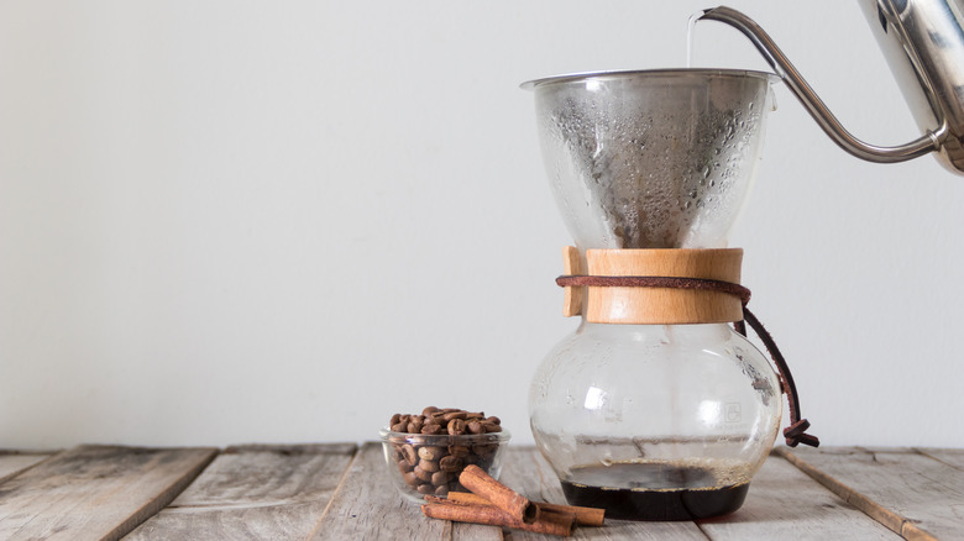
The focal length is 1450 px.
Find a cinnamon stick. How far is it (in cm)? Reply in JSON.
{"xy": [576, 510], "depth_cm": 64.1}
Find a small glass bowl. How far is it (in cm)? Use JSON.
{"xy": [439, 460], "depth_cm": 67.0}
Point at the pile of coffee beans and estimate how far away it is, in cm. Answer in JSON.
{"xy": [439, 448], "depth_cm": 67.1}
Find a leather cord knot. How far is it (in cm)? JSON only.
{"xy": [739, 327], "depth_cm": 68.0}
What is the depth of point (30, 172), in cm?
85.1
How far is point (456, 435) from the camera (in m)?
0.670
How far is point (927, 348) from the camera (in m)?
0.864
